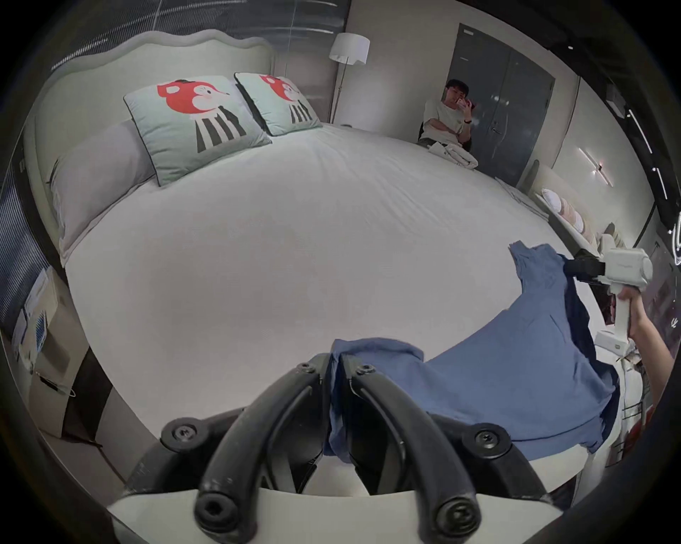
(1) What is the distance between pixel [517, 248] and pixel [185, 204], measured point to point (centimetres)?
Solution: About 73.0 centimetres.
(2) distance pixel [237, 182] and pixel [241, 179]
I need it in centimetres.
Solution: About 1.9 centimetres.
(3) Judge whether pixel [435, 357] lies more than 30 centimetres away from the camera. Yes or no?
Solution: No.
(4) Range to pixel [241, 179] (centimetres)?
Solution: About 37.5 centimetres.
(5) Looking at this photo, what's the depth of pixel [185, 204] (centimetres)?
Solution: About 29.6 centimetres.
